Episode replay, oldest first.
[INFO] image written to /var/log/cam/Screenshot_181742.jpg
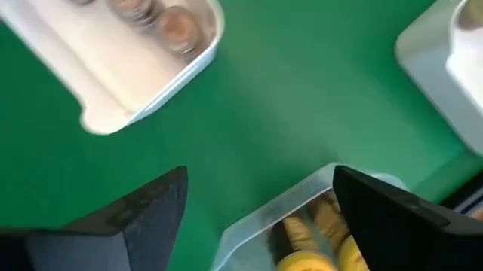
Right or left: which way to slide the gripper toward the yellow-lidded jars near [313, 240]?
right
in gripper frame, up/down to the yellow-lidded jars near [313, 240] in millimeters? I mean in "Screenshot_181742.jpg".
down by 92 mm
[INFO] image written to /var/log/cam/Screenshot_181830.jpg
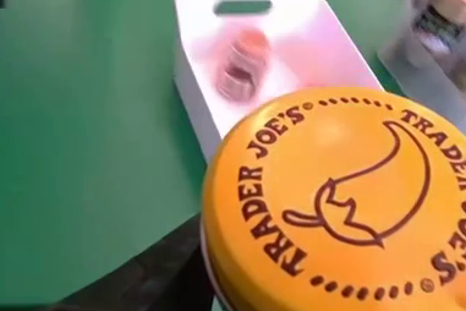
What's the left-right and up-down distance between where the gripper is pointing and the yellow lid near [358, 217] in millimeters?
right by 3 mm / up by 24 mm
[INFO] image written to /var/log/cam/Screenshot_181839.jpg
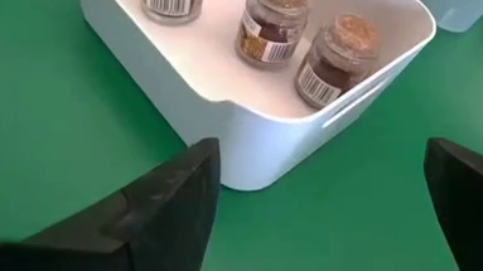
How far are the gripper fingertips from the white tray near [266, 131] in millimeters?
65 mm
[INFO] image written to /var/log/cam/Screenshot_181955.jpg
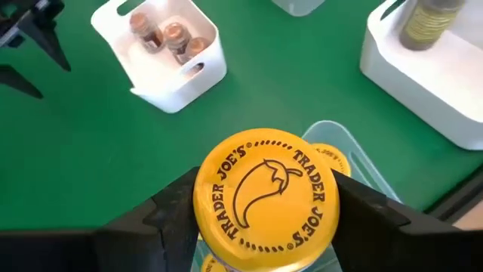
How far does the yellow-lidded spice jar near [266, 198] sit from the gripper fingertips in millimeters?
30 mm
